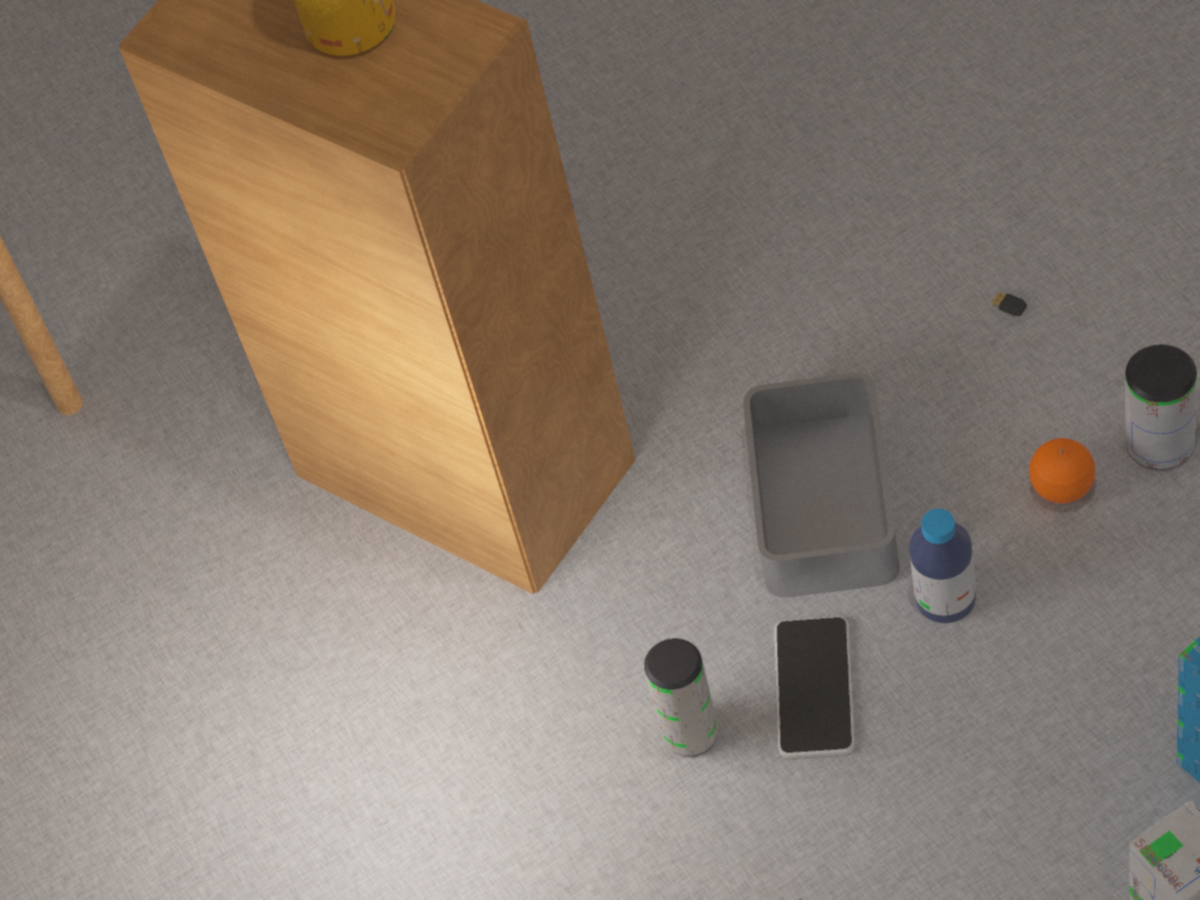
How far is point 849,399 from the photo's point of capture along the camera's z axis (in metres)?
2.997

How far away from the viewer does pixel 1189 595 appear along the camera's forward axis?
2857 millimetres

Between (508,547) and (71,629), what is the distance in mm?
457

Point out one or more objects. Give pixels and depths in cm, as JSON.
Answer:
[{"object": "can", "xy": [681, 696], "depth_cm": 274.3}, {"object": "bin", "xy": [820, 485], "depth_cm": 298.1}]

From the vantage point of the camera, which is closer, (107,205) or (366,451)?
(366,451)

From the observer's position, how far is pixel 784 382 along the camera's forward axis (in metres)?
2.976

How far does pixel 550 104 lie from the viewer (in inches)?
130.19

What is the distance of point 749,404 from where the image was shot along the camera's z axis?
2968 millimetres

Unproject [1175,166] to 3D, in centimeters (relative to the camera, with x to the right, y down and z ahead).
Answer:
(58.9, -29.0, 313.7)

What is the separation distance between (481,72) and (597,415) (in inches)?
20.78

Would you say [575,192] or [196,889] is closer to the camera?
[196,889]

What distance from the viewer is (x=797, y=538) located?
295.1cm

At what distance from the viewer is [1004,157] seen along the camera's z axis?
317.6cm

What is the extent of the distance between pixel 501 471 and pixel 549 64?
704mm

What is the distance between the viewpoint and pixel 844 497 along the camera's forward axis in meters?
2.969

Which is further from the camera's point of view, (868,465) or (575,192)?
(575,192)

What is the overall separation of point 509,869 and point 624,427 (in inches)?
17.93

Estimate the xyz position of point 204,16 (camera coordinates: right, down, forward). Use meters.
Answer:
(-0.330, -0.361, 2.554)
